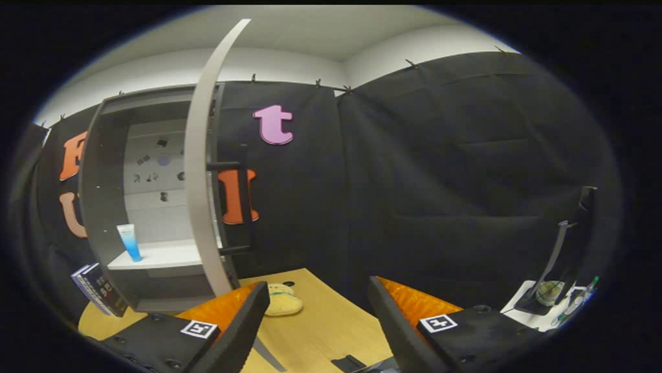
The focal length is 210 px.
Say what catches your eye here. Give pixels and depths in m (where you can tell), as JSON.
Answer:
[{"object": "white shelf", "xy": [162, 255], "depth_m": 0.449}, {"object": "white-and-blue tube", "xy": [129, 242]}, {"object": "grey cabinet", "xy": [110, 184]}, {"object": "dark bar handle", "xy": [244, 206]}, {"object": "yellow plush toy", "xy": [283, 299]}, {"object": "wooden table", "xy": [317, 339]}]

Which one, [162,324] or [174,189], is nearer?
[162,324]

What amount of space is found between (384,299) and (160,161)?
33.79 inches

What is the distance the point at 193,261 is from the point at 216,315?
19.86 inches

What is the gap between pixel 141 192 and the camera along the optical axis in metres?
0.551

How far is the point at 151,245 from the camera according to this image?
0.522 meters

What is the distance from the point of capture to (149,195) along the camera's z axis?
57.1cm

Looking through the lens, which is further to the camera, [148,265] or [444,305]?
[148,265]

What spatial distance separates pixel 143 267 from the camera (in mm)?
355

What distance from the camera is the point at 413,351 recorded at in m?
0.053

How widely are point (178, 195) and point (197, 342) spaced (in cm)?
78.0

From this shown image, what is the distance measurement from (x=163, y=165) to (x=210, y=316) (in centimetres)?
79.7

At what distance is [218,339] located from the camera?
5.6cm

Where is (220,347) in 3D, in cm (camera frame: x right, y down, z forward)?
(-4.3, 7.1, 5.0)

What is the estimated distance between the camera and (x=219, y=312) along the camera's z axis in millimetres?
82

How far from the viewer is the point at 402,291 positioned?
0.111 metres

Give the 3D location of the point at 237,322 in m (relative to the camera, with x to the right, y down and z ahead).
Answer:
(-0.045, 0.075, 0.075)
